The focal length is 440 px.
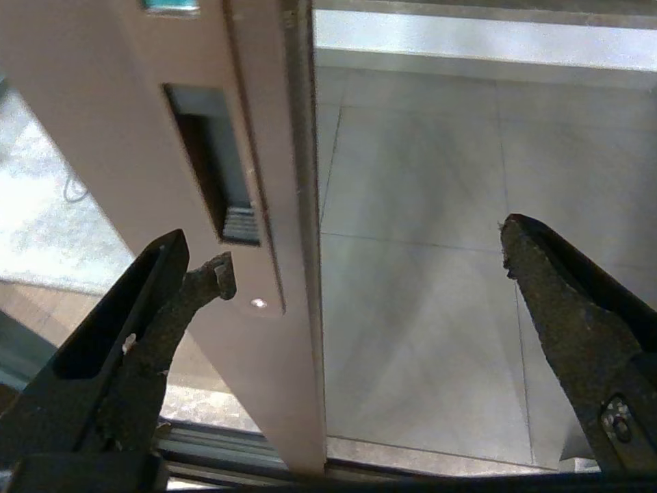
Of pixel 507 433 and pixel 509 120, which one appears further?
pixel 509 120

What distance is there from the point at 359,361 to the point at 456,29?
4.270 ft

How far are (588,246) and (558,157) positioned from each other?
34.1 cm

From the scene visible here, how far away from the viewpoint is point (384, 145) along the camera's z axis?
5.065ft

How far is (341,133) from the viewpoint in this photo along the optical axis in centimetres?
157.6

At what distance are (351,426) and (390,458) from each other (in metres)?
0.12

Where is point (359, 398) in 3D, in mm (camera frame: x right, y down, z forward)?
(80, 405, 1164)

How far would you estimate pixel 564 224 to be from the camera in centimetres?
137.3

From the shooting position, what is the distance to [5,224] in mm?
1362

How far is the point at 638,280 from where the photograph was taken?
4.179ft

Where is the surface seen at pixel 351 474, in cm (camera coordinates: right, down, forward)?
(5.4, 55.8, 106.1)

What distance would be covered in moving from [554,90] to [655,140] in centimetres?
37.8

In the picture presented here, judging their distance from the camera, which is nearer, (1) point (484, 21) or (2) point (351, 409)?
(2) point (351, 409)

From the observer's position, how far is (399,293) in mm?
1295

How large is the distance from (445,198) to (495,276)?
30.0 cm

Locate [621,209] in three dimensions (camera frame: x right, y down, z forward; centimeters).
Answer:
(91.6, -11.7, 139.3)

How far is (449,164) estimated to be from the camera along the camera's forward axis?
149.9 cm

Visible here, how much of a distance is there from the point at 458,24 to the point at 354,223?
0.90 meters

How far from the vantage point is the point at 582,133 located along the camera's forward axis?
153.4 cm

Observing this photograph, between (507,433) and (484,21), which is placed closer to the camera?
(507,433)

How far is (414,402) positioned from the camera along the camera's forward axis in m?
1.15
